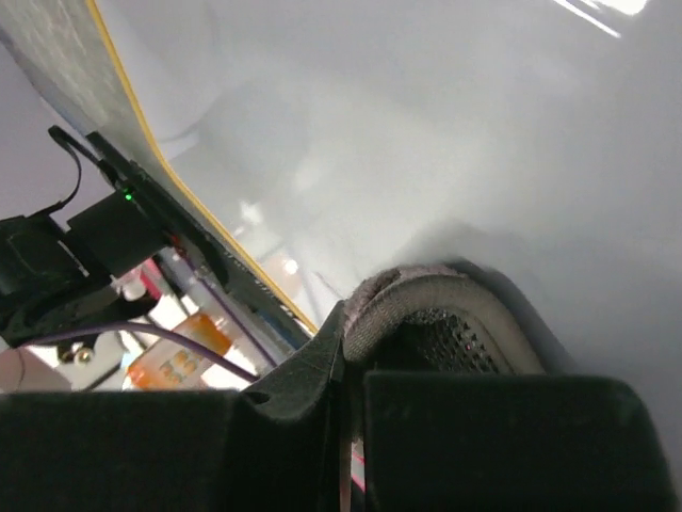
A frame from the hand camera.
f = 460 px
[request] Where along the depth axis is point <23, 206>, counting from the camera (cm)? Answer in JSON.
[reply] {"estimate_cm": 65.2}
[request] Where along the depth axis is point <326, 62>, counting from the camera (cm)? Answer in JSON.
[reply] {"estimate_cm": 9.3}
[request] How far does the camera sit from point <376, 323> (cm)? Answer in JSON.
[reply] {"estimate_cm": 10.2}
[request] Need to know if point <290, 157> is further from the camera than point <227, 249>. Answer in JSON.
[reply] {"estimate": false}
[request] What's the depth to point <621, 206> (cm)? Answer in JSON.
[reply] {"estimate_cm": 6.0}
[request] What is the depth value of point <661, 400> (cm)? Answer in JSON.
[reply] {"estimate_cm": 7.9}
